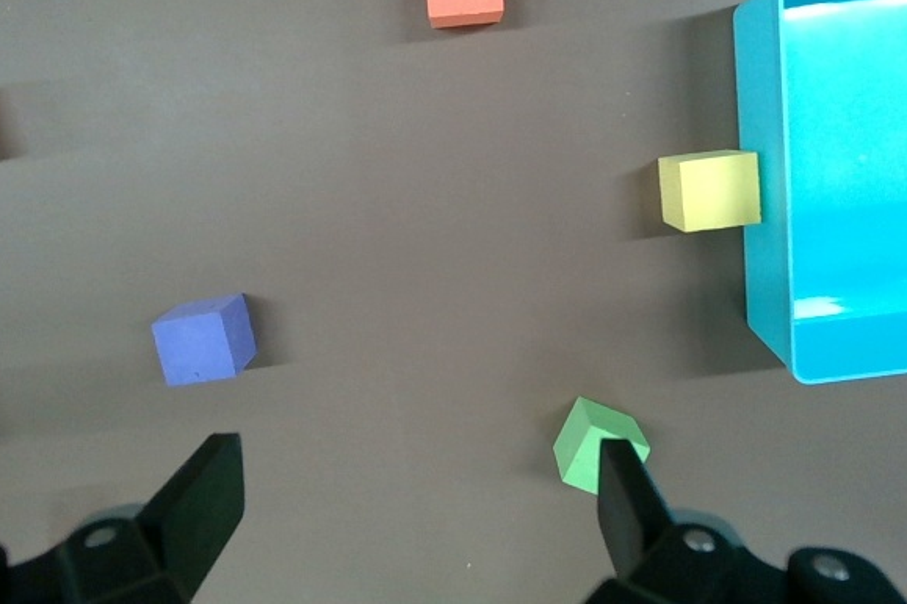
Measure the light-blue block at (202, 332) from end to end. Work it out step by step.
Real size ≈ 7.3 cm
Endpoints: (195, 301), (213, 378)
Size in the image = √((213 - 195)² + (378 - 301)²) = 79 px
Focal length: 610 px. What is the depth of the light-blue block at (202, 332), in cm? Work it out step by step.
Depth = focal length · real size / size in the image = 610 · 7.3 / 79 = 56.4 cm
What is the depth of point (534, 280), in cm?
57.0
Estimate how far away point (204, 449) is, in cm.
13.8
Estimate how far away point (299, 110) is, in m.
0.543
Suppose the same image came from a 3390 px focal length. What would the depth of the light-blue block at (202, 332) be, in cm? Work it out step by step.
Depth = focal length · real size / size in the image = 3390 · 7.3 / 79 = 313.3 cm
